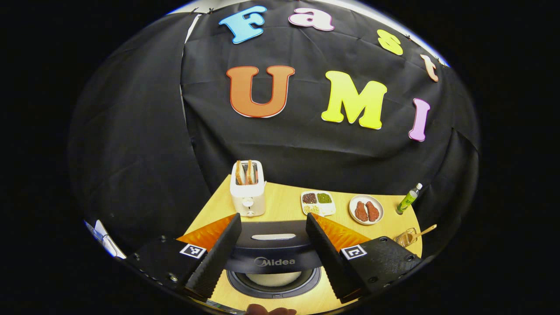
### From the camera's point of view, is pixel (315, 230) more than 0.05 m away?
Yep

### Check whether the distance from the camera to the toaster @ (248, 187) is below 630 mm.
Yep

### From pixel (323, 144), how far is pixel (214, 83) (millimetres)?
Roughly 658 mm

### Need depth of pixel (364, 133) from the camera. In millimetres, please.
Roughly 590 mm

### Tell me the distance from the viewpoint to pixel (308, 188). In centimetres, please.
Roughly 78.8 cm

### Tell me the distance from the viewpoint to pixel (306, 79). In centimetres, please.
Roughly 51.1 cm

